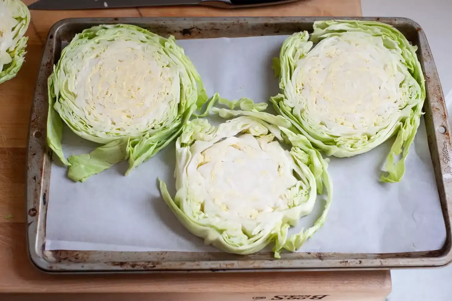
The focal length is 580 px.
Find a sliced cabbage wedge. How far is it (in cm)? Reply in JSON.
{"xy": [246, 180], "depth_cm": 59.0}
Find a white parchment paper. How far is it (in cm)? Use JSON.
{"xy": [162, 231], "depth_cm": 57.9}
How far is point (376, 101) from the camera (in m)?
0.617
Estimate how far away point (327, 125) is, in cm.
61.1
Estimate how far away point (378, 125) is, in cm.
61.0
